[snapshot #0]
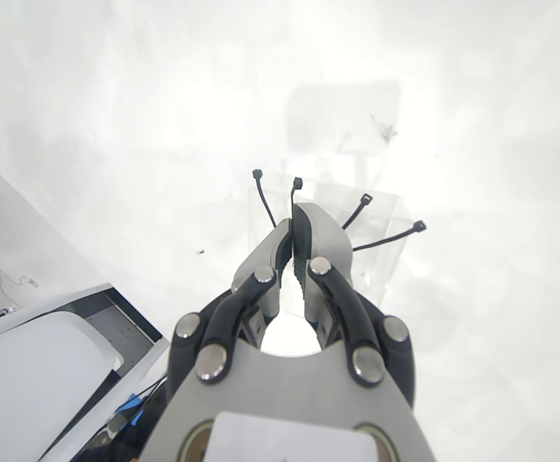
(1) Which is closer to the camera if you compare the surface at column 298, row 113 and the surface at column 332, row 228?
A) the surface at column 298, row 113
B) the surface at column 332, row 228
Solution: B) the surface at column 332, row 228
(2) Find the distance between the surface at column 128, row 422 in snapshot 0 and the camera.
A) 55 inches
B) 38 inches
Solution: B) 38 inches
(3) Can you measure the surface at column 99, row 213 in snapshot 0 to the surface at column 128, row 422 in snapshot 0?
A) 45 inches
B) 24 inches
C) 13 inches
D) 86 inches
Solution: A) 45 inches
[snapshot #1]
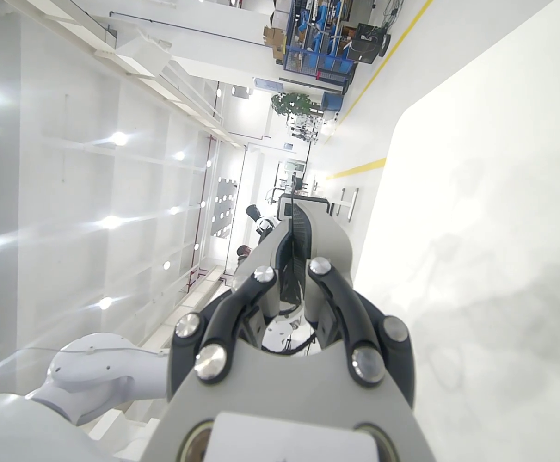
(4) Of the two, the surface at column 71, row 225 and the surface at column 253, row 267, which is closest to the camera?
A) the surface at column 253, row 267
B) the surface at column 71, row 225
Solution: A) the surface at column 253, row 267
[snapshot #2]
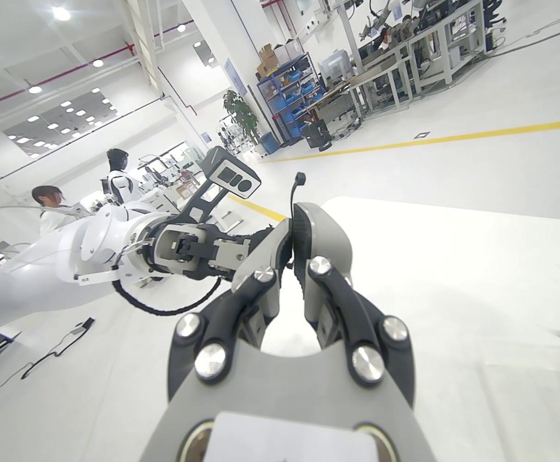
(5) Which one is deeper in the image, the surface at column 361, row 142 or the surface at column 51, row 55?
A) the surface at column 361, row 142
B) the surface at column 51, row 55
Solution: B) the surface at column 51, row 55
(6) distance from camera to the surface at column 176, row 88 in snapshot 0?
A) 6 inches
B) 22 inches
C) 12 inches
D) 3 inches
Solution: A) 6 inches
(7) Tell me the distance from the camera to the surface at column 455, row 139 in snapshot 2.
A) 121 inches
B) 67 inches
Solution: B) 67 inches
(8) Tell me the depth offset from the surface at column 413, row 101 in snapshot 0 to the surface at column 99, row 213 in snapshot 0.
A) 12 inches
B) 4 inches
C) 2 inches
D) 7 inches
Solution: D) 7 inches
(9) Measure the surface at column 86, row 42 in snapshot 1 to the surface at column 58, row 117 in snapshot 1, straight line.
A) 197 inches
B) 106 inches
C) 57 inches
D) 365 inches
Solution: C) 57 inches
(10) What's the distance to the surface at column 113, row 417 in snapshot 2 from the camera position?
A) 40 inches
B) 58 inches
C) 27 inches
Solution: B) 58 inches
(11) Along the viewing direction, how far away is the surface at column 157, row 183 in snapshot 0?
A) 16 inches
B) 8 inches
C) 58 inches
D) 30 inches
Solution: B) 8 inches
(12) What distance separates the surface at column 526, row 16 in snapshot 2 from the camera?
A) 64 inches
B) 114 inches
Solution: B) 114 inches
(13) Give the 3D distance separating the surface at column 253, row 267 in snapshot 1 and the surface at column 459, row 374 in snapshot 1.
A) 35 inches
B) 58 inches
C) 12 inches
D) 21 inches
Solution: C) 12 inches
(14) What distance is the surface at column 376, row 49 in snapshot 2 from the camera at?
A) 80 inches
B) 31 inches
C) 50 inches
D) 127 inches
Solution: D) 127 inches
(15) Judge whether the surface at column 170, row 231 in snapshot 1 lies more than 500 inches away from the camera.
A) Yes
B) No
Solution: B) No
